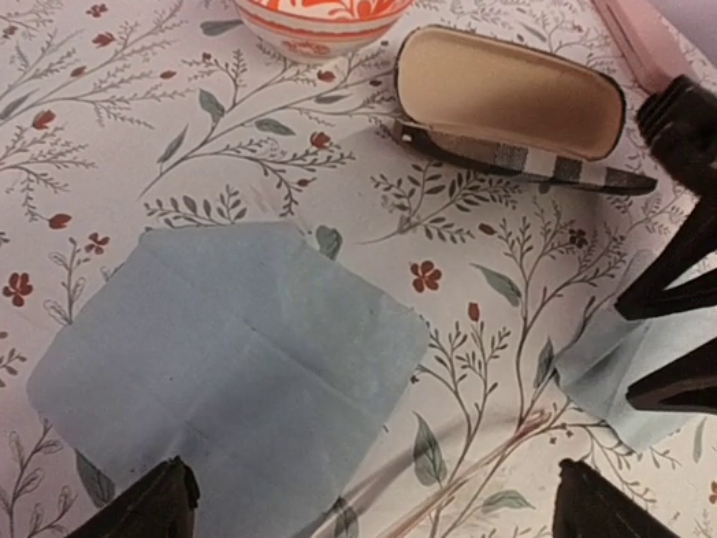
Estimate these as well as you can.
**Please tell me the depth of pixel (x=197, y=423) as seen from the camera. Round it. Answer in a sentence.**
The camera is separated from pixel (x=197, y=423) by 0.18 m.

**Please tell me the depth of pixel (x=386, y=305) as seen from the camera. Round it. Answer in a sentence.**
The camera is separated from pixel (x=386, y=305) by 0.21 m.

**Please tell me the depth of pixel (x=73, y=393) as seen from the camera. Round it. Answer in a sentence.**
The camera is separated from pixel (x=73, y=393) by 0.17 m.

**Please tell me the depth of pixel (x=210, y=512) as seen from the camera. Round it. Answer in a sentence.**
The camera is separated from pixel (x=210, y=512) by 0.16 m.

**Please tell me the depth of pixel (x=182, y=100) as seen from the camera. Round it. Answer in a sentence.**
The camera is separated from pixel (x=182, y=100) by 0.24 m.

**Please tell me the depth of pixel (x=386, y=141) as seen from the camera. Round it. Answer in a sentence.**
The camera is separated from pixel (x=386, y=141) by 0.26 m.

